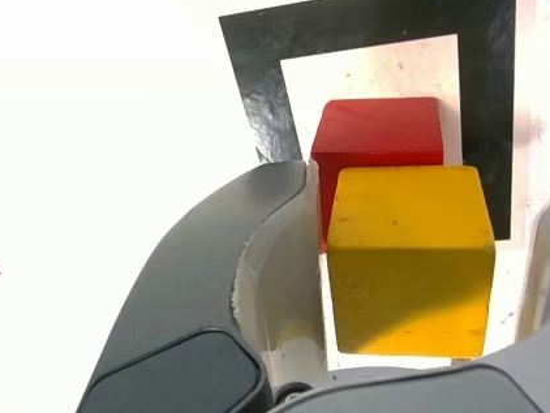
Q1. Give the depth of the yellow cube at (411, 261) relative to the camera.
A1. 11.3cm

Q2. How much distance lies between point (349, 51) and point (429, 97), point to point?
A2. 3.2cm

